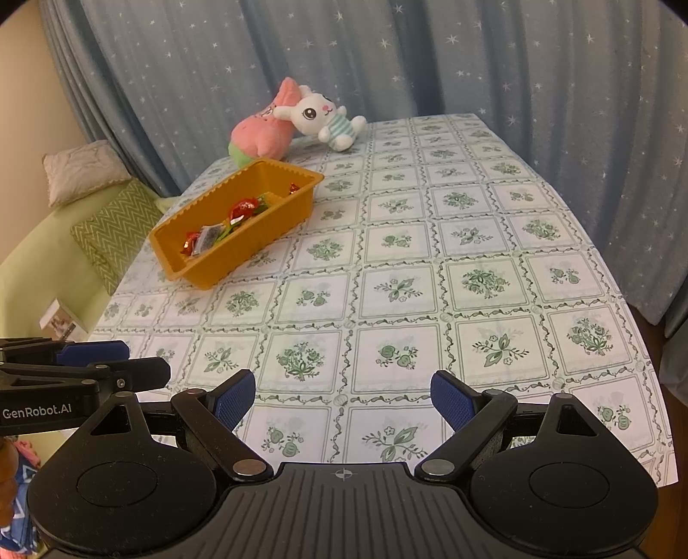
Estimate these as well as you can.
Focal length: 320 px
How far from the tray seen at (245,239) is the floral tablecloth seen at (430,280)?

26.2 cm.

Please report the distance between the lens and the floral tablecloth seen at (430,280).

35.9 cm.

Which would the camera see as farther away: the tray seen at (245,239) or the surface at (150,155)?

The surface at (150,155).

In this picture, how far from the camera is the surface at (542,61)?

55.0 cm.

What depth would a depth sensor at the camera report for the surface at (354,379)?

29.8 cm.

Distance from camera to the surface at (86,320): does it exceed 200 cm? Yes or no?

No.

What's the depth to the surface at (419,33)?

63.4 cm.

